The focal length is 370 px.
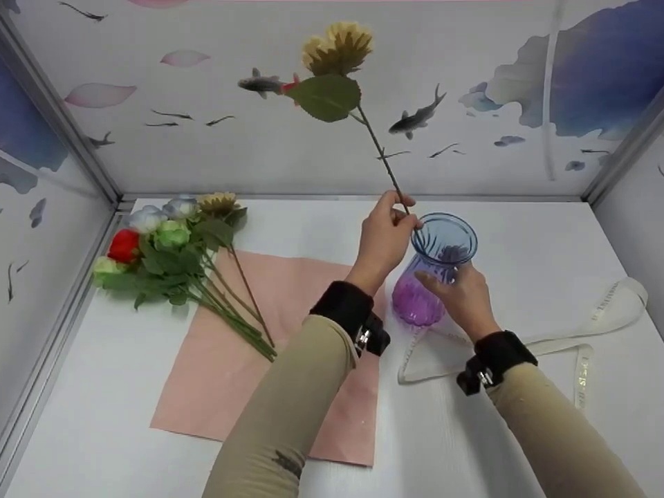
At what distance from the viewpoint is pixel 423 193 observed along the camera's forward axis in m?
0.98

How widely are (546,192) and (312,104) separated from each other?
73.1 cm

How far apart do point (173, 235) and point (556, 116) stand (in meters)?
0.83

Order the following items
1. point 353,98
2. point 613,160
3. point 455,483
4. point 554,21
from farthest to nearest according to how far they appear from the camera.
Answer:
point 613,160 > point 554,21 > point 455,483 > point 353,98

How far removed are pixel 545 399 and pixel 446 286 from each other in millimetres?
199

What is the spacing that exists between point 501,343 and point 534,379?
5.8 cm

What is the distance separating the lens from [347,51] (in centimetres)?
44.2

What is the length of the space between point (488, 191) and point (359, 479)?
0.73 metres

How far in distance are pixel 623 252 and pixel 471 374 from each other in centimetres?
57.7

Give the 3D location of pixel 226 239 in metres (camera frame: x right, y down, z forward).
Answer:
(-0.231, -0.022, 0.805)

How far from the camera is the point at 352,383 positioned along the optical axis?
0.64 meters

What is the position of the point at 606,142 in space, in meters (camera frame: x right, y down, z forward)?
(0.610, -0.236, 0.804)

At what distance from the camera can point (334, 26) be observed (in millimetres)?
427

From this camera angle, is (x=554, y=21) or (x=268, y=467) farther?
(x=554, y=21)

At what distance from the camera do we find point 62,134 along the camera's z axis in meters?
0.77

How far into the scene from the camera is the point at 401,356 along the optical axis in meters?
0.66

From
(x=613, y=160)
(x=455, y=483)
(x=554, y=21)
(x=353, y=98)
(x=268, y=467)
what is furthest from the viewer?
(x=613, y=160)

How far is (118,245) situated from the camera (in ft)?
2.38

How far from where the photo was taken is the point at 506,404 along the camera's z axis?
44.7cm

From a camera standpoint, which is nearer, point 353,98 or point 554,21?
point 353,98

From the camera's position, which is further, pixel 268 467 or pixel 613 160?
pixel 613 160

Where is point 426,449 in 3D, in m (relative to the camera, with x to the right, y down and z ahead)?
(0.150, 0.316, 0.578)

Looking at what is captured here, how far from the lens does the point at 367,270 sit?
1.465 ft
